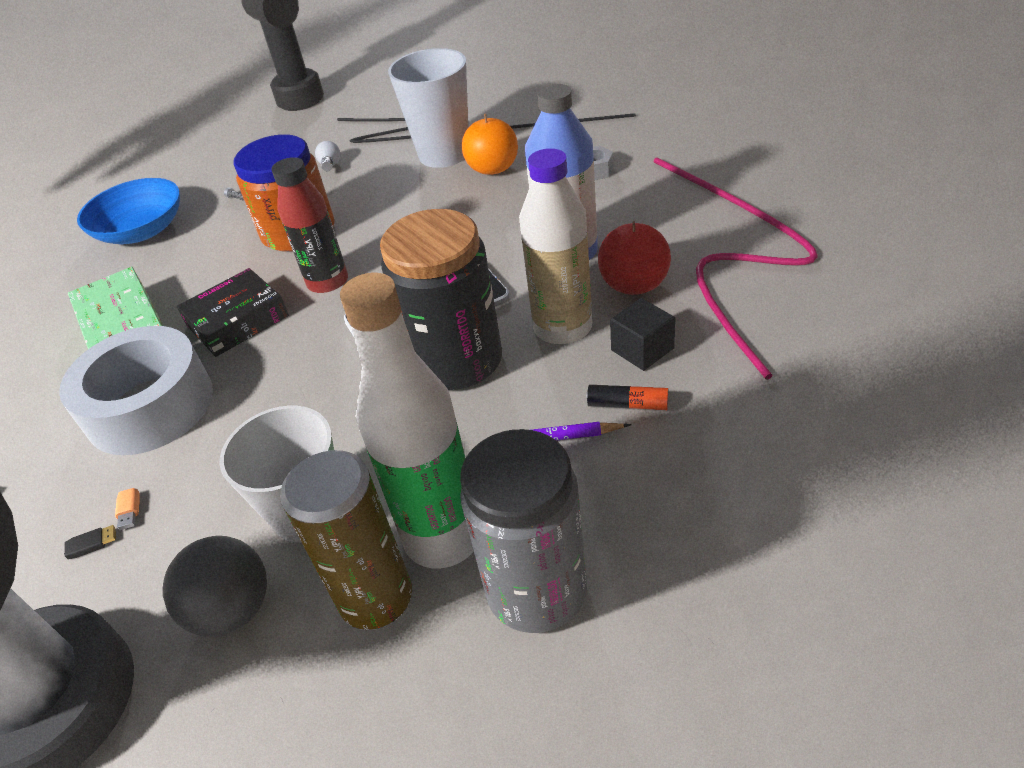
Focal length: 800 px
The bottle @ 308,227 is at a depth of 77 centimeters.
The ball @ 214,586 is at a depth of 52 centimeters.
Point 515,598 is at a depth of 50 centimeters.
